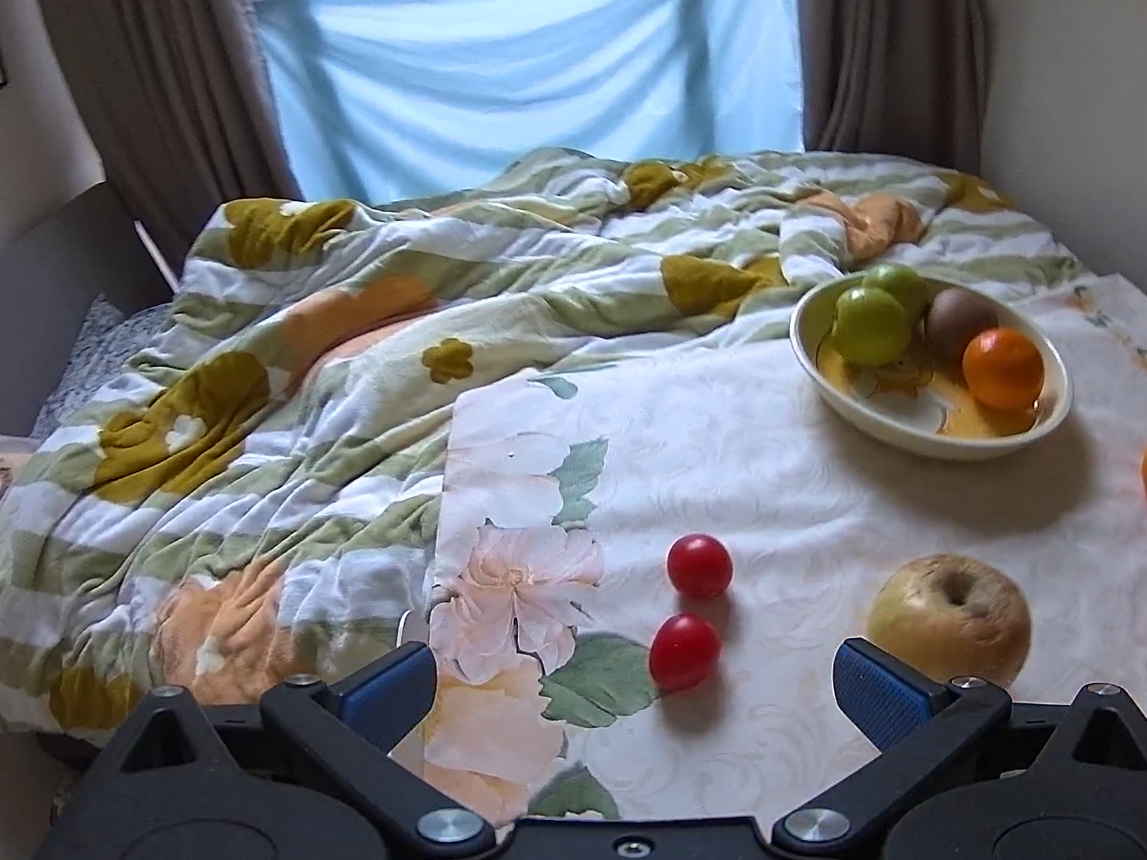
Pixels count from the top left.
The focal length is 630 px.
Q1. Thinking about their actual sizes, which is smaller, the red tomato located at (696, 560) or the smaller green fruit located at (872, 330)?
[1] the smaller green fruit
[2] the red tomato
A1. [2] the red tomato

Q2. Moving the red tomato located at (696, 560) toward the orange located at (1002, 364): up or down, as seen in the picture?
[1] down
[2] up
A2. [2] up

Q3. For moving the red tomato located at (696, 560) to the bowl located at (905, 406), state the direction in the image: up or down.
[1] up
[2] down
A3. [1] up

